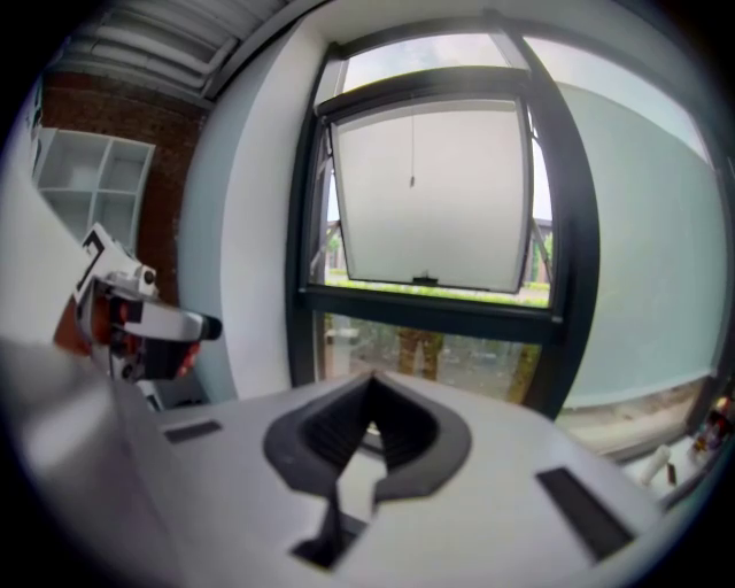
From where this photo was taken, how far away is the surface at <230, 396> in centimetres? Tell me briefly.
Answer:
About 50 centimeters.
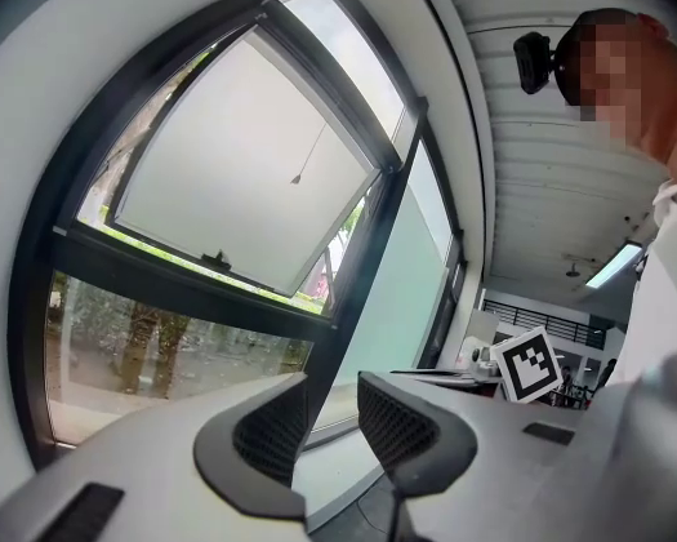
From where this photo was taken, how far away is the surface at <152, 249> in centimetres? Tell me briefly.
Answer:
About 51 centimeters.
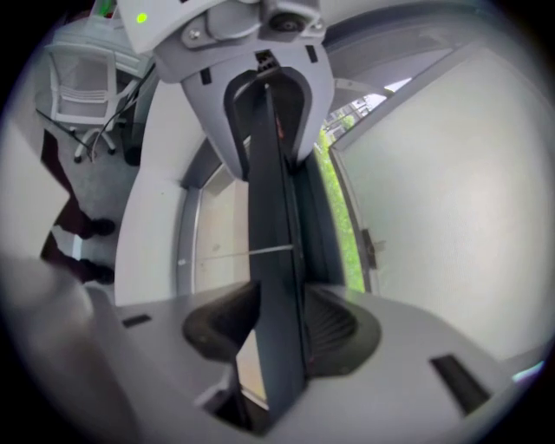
From where this photo was taken, how far away is the surface at <201, 175> in centimetres? Tell me briefly.
Answer:
About 61 centimeters.
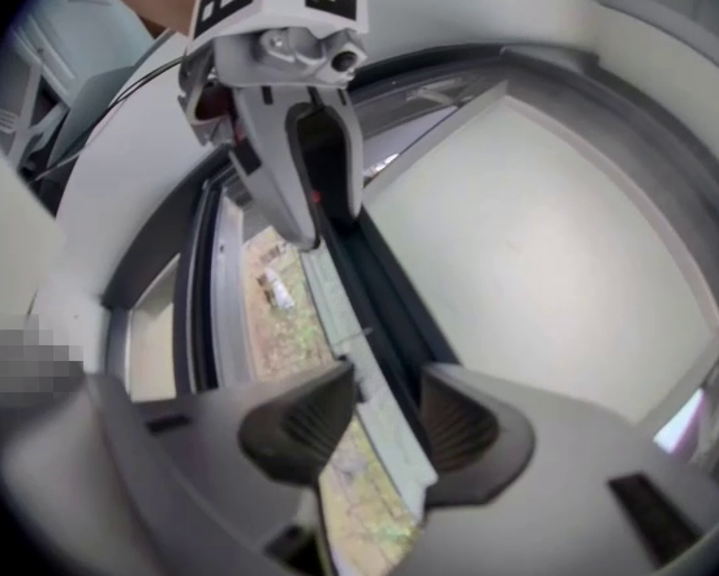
From where this photo was taken, how far away is the surface at <524, 253> in centimetres? Tell me briefly.
Answer:
About 28 centimeters.
